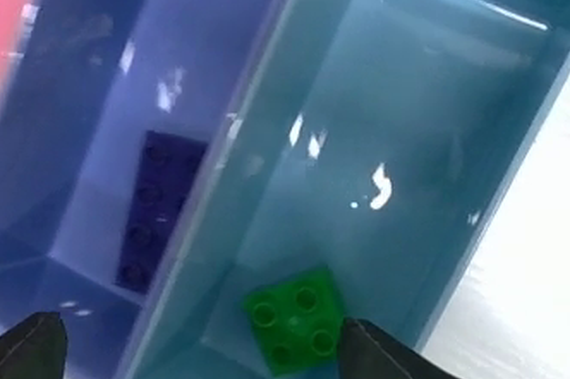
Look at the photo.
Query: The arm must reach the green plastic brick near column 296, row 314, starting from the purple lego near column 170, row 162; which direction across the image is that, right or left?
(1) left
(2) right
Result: 2
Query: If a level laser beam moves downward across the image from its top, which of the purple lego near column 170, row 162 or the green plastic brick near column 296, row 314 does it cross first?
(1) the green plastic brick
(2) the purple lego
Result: 2
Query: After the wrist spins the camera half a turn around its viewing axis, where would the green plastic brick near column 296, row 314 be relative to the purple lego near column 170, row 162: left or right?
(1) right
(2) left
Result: 2
